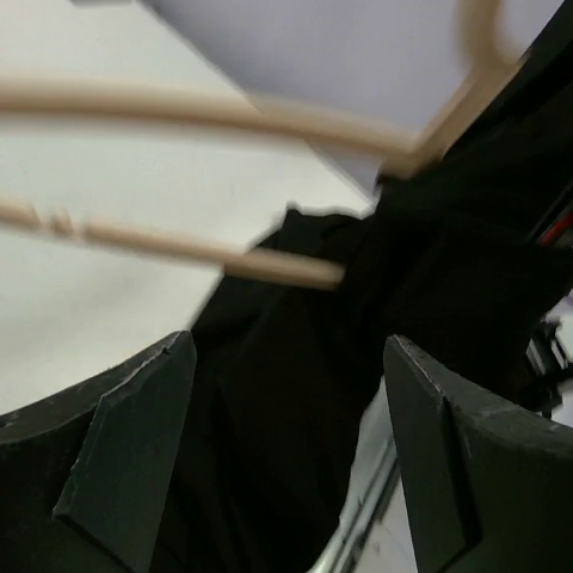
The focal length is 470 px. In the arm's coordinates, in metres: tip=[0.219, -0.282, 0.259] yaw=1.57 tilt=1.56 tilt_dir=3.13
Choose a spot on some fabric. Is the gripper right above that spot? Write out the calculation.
Fabric: pixel (282, 438)
Where the gripper would land: (114, 508)
Offset right in the picture ≈ 0.101 m
Offset up in the picture ≈ 0.054 m
Picture right, in the arm's axes = (cos(yaw), sin(yaw)) = (cos(1.57), sin(1.57)) = (0.001, 1.000)
Picture up, in the arm's axes = (-sin(yaw), cos(yaw)) = (-1.000, 0.001)
Move = offset right × picture right + offset up × picture up = 0.101 × (0.001, 1.000) + 0.054 × (-1.000, 0.001) = (-0.054, 0.101) m
New position = tip + move = (0.219, -0.282) + (-0.054, 0.101) = (0.165, -0.181) m
Distance to move = √((-0.054)² + 0.101²) = 0.115 m
Lined up (within 0.02 m)? 0.115 ≥ 0.02, so no
